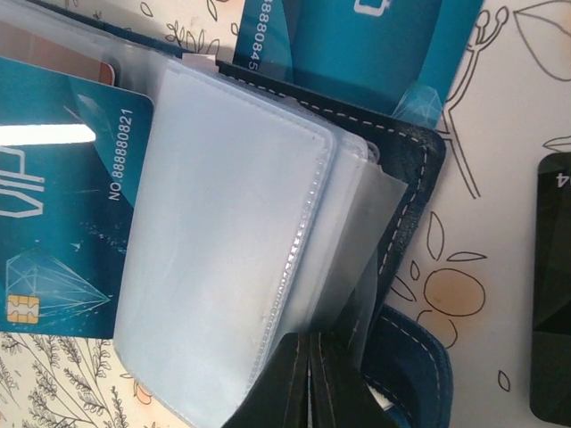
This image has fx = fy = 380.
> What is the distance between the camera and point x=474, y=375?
roughly 8.2 centimetres
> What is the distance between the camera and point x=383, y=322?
roughly 8.8 centimetres
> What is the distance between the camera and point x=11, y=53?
roughly 12.1 centimetres
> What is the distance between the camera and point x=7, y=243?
roughly 10.6 centimetres
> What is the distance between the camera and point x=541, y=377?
roughly 7.4 centimetres
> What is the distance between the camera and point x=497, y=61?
roughly 7.0 centimetres
